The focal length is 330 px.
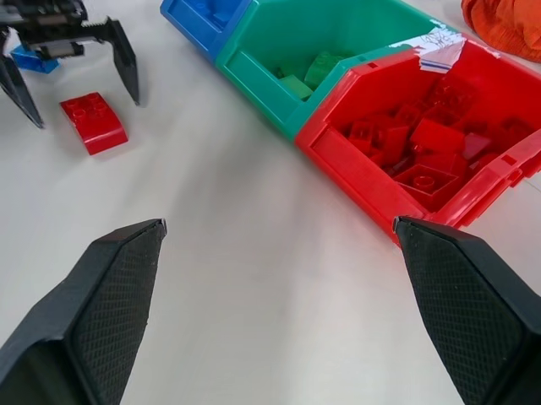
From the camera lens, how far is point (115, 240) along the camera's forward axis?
7.2 centimetres

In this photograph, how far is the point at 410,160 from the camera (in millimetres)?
250

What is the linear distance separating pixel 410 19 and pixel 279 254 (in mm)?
251

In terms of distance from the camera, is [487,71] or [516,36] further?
[516,36]

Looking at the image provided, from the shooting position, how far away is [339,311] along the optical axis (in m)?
0.203

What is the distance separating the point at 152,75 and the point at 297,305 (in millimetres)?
256

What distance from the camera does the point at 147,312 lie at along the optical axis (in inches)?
3.33

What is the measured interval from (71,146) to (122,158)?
1.65 inches

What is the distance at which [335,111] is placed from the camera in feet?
0.750

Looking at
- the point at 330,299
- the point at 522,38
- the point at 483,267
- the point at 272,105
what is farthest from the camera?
the point at 522,38

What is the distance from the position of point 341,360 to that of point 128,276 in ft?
0.502

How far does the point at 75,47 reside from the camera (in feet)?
0.914

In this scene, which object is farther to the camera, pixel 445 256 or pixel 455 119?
pixel 455 119

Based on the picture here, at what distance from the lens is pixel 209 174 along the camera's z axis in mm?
256

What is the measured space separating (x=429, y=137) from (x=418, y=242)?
0.576ft

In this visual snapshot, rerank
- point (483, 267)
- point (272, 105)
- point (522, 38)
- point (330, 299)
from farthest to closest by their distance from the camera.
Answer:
point (522, 38), point (272, 105), point (330, 299), point (483, 267)

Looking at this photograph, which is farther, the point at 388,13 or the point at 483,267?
the point at 388,13

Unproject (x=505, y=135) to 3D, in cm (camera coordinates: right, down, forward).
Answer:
(18.4, -5.1, 25.6)

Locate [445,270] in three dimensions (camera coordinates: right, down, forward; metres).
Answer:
(0.041, 0.016, 0.076)

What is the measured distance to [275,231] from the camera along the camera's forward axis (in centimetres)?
23.1

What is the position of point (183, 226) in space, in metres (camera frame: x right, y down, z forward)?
(-0.057, 0.017, 0.228)

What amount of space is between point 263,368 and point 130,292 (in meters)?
0.132

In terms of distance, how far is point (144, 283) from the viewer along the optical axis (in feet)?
0.270
